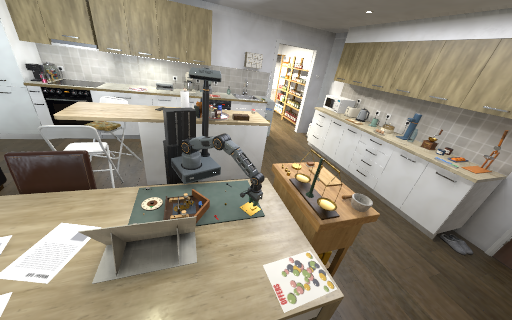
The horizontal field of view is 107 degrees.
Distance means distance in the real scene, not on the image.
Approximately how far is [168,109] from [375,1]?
2664 mm

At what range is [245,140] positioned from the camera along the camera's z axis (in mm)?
2707

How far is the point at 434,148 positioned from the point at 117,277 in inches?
142.43

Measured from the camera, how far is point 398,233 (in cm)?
241.5

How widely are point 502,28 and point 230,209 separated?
3.21m

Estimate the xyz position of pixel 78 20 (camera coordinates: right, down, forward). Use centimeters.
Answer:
(-262.0, -205.9, 284.1)

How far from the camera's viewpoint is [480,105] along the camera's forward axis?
2.11 metres

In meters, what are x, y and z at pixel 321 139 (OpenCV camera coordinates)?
(1.431, -0.448, 4.207)

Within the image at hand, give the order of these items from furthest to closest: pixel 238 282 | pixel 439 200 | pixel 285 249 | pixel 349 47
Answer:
pixel 349 47, pixel 439 200, pixel 285 249, pixel 238 282

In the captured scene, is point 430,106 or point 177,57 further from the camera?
point 177,57

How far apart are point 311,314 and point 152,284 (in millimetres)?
728

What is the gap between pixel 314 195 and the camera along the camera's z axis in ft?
4.51

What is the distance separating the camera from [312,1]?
8.514 feet

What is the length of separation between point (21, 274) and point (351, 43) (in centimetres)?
484.6

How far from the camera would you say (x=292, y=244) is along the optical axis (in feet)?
3.68

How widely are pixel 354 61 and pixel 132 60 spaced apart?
412.7 cm

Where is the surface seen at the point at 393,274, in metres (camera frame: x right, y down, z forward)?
(1.353, 1.126, 1.894)

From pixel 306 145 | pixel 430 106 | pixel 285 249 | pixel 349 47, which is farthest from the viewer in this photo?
pixel 306 145

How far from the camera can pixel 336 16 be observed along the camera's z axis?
3.12 m

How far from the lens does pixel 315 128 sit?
4388 mm

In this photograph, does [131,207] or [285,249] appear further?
[131,207]

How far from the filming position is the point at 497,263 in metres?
2.21

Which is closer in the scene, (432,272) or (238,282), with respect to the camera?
(238,282)
